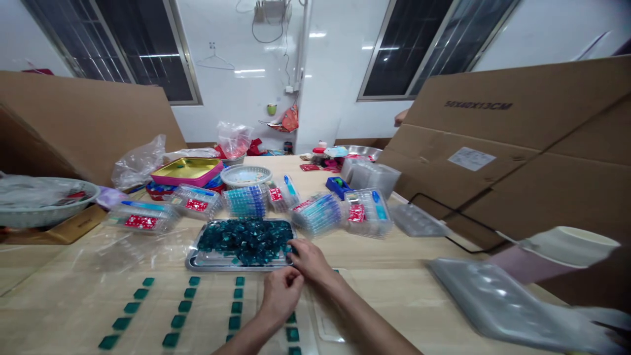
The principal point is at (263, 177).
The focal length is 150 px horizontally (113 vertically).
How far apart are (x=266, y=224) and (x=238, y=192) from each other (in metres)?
0.17

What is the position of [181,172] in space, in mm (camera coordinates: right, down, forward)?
(-462, -34, 871)

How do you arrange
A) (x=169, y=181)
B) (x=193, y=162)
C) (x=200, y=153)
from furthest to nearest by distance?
(x=193, y=162) → (x=200, y=153) → (x=169, y=181)

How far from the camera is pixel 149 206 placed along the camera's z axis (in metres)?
0.49

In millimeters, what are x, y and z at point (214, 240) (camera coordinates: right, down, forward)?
(-146, 254, 467)

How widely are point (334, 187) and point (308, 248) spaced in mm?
449

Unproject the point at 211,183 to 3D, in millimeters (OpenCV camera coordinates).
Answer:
(-226, 34, 679)

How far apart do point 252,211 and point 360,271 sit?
0.36 metres

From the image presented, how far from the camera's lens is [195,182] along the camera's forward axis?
0.64 m

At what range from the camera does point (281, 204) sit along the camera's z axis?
0.56m

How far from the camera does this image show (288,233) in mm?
474

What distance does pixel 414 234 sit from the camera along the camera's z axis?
491 mm

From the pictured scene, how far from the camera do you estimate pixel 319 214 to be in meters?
0.46

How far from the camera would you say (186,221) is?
0.58 metres

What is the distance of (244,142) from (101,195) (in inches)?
28.65

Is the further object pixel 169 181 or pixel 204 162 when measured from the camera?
pixel 204 162

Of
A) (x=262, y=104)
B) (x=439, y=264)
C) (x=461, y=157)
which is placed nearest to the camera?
(x=439, y=264)

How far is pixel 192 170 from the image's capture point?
0.88 m

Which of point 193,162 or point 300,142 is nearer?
point 193,162

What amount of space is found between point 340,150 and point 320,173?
0.20 meters

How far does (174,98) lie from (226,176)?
1.86 m

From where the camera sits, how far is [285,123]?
1672 mm

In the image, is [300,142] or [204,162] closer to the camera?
[204,162]
